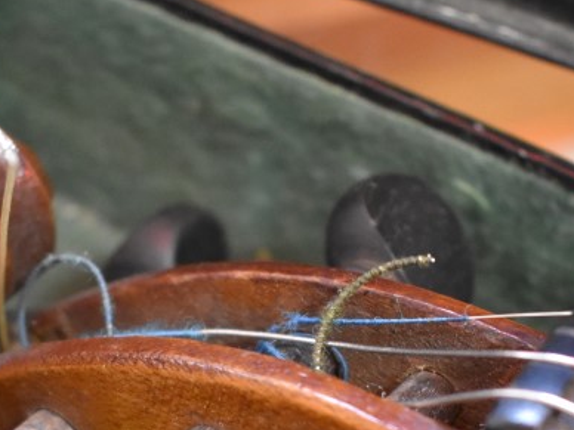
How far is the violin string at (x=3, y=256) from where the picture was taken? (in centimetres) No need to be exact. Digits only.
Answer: 31
